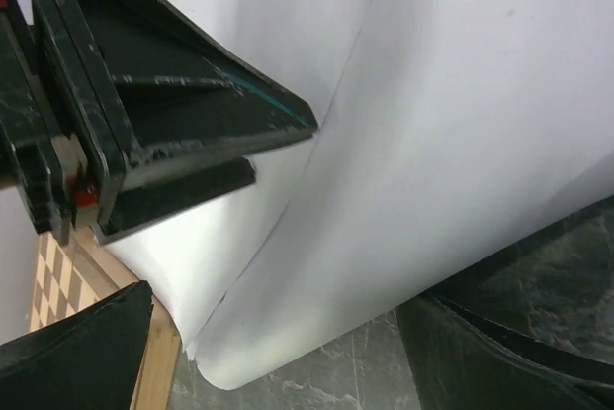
**Question:** How much approach distance remains between the fingertips and the sheet at (504, 108)? (Unit: millimetres)
**Answer:** 29 mm.

**Question:** How far must I translate sideways so my jaws align with the sheet at (504, 108)? (Unit: millimetres)
**Answer:** About 69 mm to the right, I think.

